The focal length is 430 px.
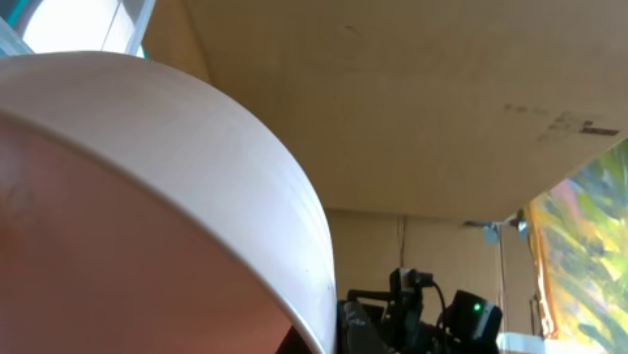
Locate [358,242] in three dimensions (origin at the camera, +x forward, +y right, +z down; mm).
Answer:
(1242, 131, 190)

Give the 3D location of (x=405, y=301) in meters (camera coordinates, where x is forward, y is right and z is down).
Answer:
(0.594, 0.129, 0.174)

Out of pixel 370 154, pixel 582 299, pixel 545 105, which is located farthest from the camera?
pixel 582 299

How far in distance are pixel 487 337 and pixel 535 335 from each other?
2.159 ft

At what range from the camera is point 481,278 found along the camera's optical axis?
1.172m

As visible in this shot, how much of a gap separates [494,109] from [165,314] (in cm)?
70.4

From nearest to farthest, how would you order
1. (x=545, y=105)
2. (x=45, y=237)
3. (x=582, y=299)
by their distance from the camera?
(x=45, y=237) < (x=545, y=105) < (x=582, y=299)

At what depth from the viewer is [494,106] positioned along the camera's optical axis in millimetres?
712

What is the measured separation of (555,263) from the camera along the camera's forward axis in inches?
46.97

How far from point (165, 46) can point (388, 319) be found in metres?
0.462

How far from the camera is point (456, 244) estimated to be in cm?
121.2

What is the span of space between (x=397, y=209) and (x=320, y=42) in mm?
652

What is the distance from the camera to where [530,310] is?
1.135 metres

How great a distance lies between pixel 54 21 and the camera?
0.294 m

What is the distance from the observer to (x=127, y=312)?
13.6 cm

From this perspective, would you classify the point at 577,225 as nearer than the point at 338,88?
No

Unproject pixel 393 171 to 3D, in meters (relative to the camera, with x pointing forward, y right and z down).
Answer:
(0.970, 0.184, -0.012)

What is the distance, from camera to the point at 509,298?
1.151 metres

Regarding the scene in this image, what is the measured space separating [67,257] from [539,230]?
133.6 centimetres

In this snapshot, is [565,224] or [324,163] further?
[565,224]

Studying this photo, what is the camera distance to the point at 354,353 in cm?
6.7

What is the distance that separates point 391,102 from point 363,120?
78 mm

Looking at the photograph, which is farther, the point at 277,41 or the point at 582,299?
the point at 582,299
